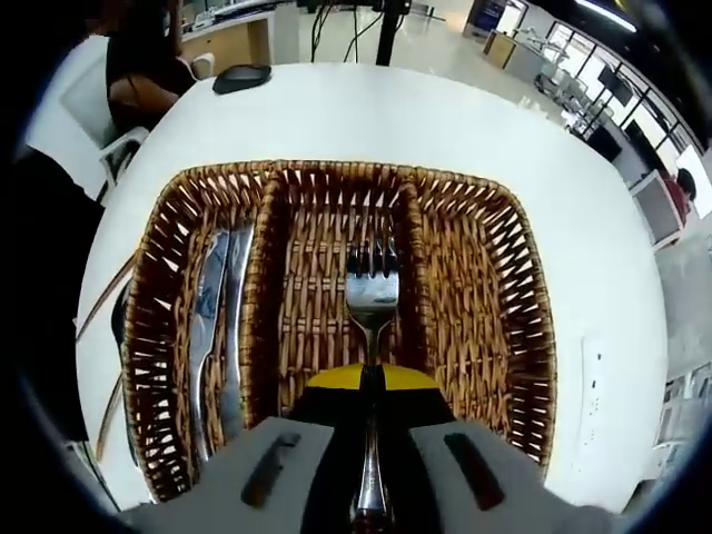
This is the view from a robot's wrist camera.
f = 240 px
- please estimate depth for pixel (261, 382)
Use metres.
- 0.098 m
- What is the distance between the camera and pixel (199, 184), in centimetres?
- 12.8 cm
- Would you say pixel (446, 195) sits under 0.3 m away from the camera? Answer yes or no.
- yes
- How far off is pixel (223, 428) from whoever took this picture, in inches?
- 3.9 in
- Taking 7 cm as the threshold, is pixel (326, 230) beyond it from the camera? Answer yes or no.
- yes
